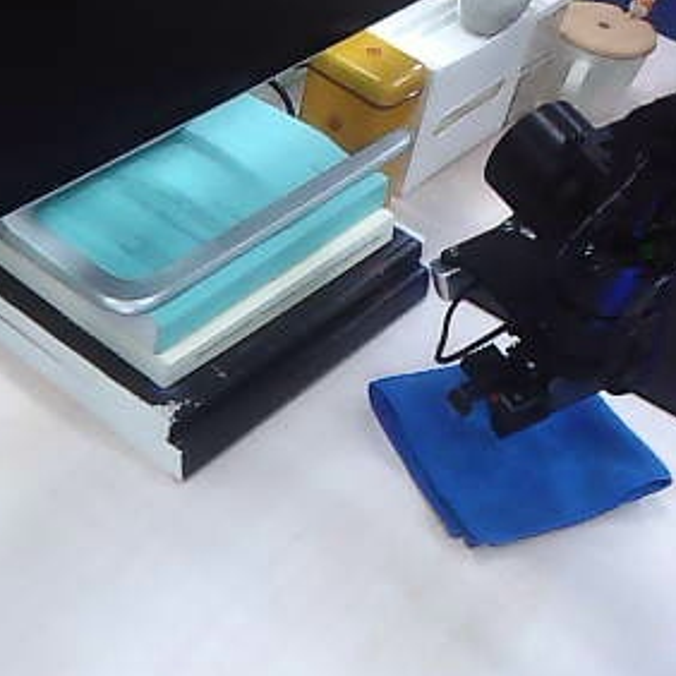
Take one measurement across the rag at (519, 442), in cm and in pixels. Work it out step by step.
Real size ≈ 16.1 cm
Endpoints: (408, 470), (620, 417)
Size in the image = √((620 - 408)² + (470 - 417)²) = 219 px
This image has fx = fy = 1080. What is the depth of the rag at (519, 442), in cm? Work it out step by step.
Distance from the camera = focal length · real size / size in the image = 1080 · 16.1 / 219 = 79.4 cm
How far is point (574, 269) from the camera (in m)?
0.598
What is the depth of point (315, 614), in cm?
66.3
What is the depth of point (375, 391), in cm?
78.5
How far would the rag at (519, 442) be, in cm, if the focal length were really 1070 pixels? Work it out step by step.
Distance from the camera = focal length · real size / size in the image = 1070 · 16.1 / 219 = 78.7 cm
